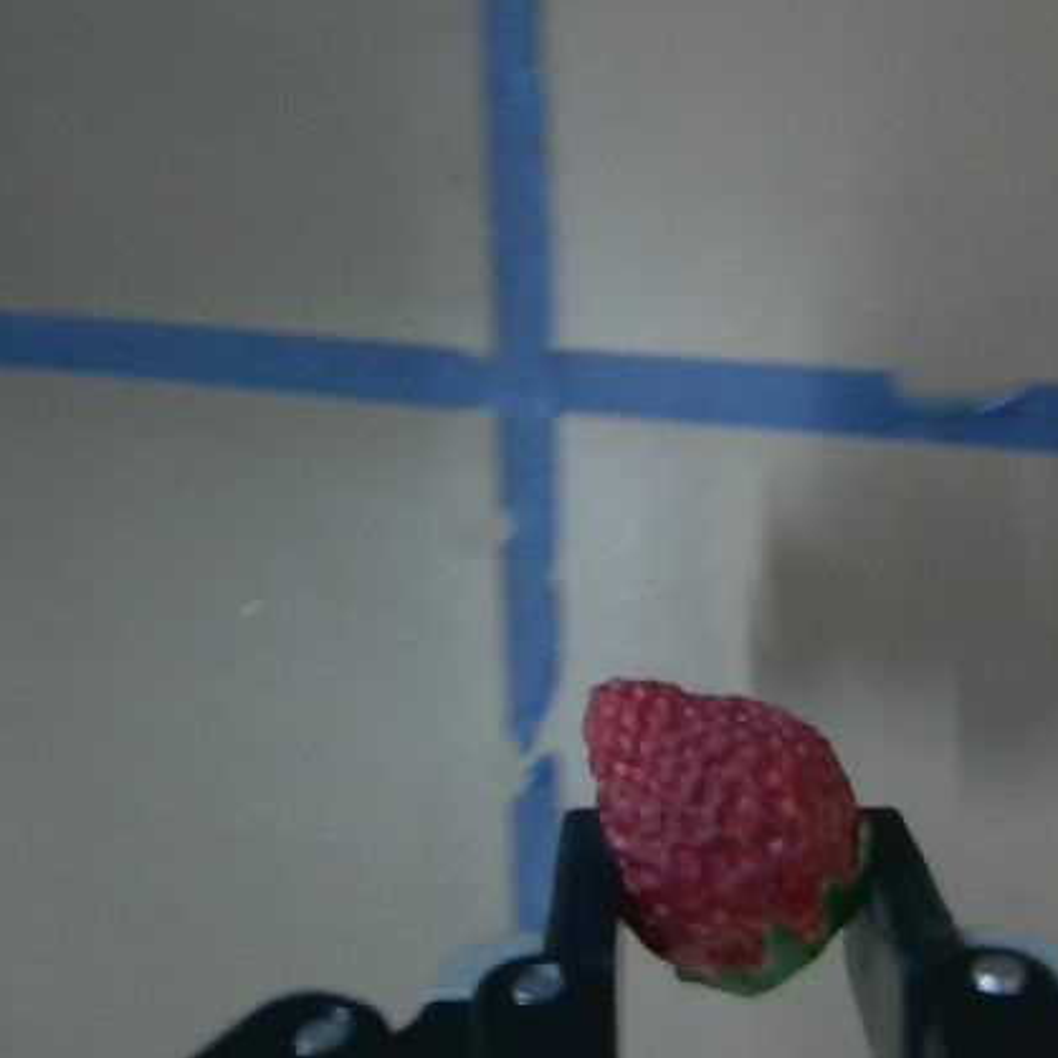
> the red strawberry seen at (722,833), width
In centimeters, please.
2.9
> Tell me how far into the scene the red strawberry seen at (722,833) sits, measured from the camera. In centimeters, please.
13.0
